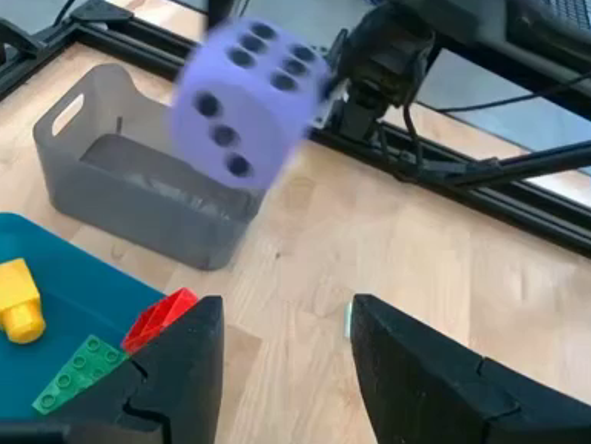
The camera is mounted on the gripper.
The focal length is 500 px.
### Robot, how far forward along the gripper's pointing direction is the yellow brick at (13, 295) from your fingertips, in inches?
9 inches

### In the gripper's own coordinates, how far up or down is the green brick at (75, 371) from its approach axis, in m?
down 0.16 metres

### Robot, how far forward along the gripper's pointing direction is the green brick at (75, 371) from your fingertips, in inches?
8 inches

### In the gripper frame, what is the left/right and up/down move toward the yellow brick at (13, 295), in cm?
left 17 centimetres / down 11 centimetres

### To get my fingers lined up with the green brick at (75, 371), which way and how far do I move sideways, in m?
left 0.12 metres

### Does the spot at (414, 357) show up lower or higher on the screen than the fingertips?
lower

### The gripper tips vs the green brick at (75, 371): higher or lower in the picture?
higher

